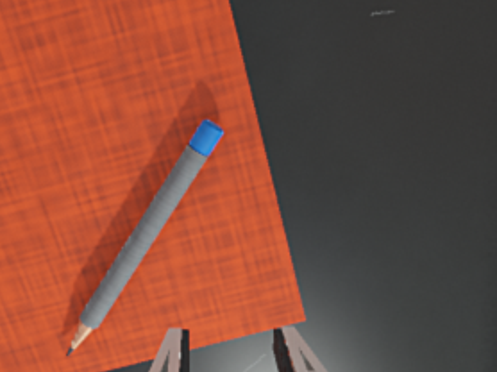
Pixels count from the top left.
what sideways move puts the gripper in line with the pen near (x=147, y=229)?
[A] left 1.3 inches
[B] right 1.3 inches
A
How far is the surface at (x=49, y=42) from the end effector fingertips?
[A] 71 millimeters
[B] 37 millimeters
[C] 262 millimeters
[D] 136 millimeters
D
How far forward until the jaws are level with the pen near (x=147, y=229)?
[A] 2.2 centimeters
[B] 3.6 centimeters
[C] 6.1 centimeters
C
